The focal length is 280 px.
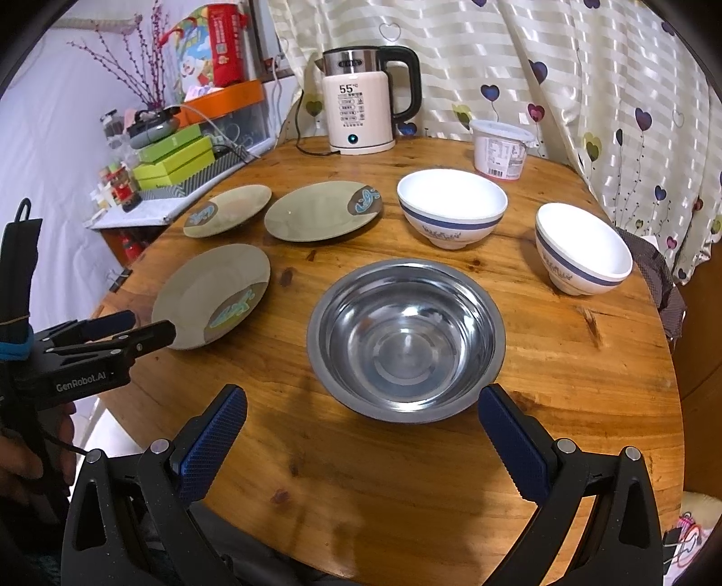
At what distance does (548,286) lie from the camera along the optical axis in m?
0.233

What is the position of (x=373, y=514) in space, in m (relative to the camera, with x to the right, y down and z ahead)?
(0.008, 0.125, 0.132)

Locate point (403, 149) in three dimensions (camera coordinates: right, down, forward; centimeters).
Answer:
(9.0, -32.7, 51.0)

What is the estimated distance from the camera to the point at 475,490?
133mm

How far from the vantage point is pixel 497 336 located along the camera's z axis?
0.161 m

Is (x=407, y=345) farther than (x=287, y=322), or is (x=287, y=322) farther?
(x=287, y=322)

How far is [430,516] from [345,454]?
0.069 metres

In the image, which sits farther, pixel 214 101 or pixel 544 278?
pixel 214 101

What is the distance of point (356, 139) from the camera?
483 mm

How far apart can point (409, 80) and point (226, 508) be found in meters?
0.677

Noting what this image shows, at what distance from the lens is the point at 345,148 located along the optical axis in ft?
1.655

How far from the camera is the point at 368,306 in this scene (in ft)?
0.693

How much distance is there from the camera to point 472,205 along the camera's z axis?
0.273 m

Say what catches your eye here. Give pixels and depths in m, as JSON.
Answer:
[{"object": "steel bowl", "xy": [406, 338], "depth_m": 0.208}, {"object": "white plastic tub", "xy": [501, 149], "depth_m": 0.348}]

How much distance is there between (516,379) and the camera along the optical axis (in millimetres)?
178

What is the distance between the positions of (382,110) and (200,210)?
38.9 cm

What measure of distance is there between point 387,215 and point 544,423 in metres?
0.286

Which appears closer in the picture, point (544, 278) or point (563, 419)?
point (563, 419)
